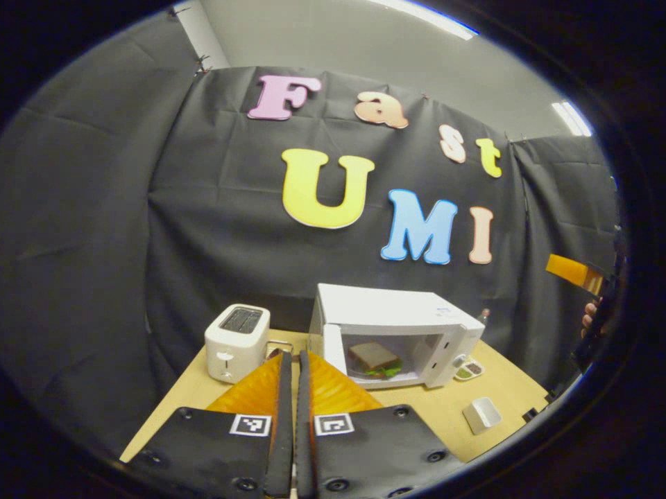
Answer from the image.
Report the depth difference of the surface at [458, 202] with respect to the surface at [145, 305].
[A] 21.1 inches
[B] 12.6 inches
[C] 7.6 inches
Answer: B
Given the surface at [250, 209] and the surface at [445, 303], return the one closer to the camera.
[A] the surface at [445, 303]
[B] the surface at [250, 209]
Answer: A
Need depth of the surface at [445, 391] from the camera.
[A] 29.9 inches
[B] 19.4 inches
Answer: B
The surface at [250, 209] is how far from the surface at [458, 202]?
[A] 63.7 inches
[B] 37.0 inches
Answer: B
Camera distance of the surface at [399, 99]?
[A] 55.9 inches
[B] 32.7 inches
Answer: B
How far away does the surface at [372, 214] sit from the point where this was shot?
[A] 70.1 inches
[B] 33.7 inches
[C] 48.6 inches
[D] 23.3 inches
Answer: B
